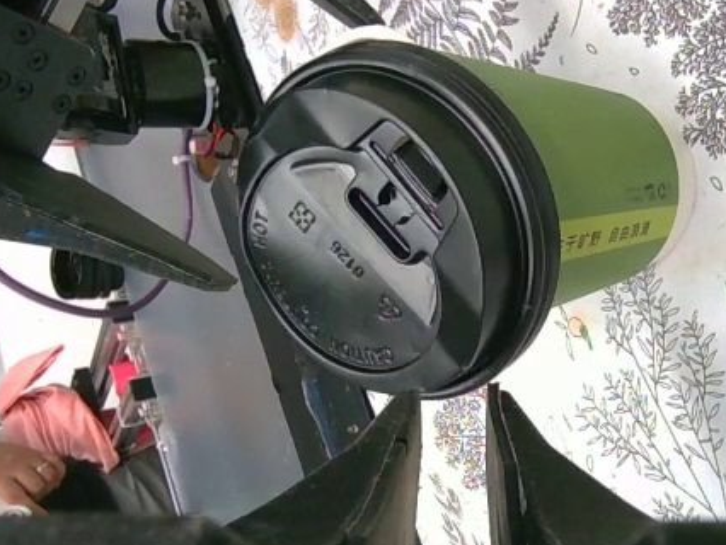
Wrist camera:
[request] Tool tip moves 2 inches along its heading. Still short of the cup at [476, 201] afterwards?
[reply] no
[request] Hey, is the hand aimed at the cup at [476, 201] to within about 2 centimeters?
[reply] no
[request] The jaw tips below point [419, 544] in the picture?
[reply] no
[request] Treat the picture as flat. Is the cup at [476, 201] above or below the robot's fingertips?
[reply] above
